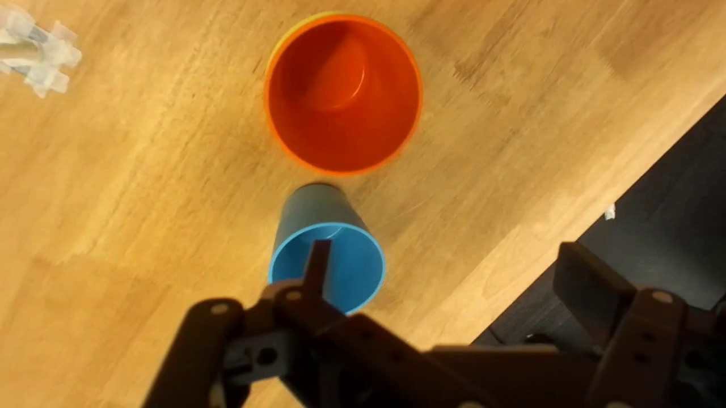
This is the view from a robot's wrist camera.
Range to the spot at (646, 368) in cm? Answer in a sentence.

The spot at (646, 368) sits about 8.1cm away.

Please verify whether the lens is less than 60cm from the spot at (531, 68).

yes

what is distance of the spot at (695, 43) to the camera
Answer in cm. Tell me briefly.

Close to 33.9cm.

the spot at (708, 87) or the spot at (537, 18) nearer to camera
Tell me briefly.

the spot at (537, 18)

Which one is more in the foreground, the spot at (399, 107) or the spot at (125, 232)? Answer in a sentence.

The spot at (399, 107) is nearer.

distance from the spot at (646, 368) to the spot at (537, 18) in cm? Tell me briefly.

Roughly 28.9cm.

